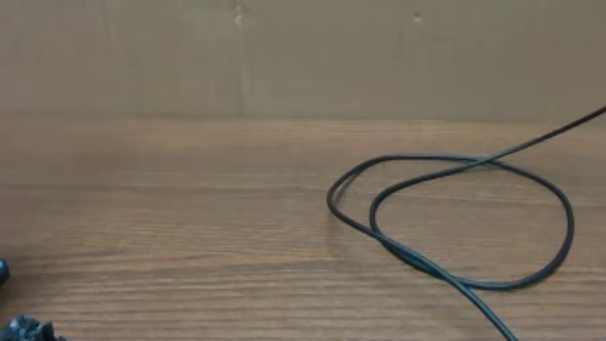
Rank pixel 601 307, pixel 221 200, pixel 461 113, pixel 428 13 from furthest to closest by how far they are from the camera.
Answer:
pixel 461 113
pixel 428 13
pixel 221 200
pixel 601 307

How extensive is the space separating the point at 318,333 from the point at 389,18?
350 millimetres

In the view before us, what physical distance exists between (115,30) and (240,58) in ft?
0.468

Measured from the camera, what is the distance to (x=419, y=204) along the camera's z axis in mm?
469

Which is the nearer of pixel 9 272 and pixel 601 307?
pixel 601 307

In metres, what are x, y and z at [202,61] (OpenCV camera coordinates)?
(-0.111, -0.122, 0.631)

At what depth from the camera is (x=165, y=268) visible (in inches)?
16.30

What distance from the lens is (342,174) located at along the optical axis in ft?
1.688

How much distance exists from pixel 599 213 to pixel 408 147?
0.619 ft

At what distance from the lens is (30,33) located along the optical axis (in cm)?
64.8

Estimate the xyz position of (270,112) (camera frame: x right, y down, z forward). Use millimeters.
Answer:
(-36, -67, 646)

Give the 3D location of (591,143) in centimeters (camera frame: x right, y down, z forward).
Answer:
(29.2, -2.7, 54.9)

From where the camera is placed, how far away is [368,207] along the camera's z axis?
468 millimetres

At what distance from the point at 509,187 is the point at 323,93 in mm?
234

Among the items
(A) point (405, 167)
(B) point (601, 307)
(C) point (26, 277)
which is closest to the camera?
(B) point (601, 307)

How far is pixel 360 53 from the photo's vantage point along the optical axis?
23.46 inches

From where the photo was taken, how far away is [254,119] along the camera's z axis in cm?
64.4

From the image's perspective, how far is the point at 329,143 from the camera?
22.79 inches

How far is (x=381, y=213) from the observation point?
461 mm

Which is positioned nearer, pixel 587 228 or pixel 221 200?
pixel 587 228

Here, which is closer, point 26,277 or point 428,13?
point 26,277

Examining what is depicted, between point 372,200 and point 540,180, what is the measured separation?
153mm

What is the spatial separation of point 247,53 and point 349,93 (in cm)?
12.0
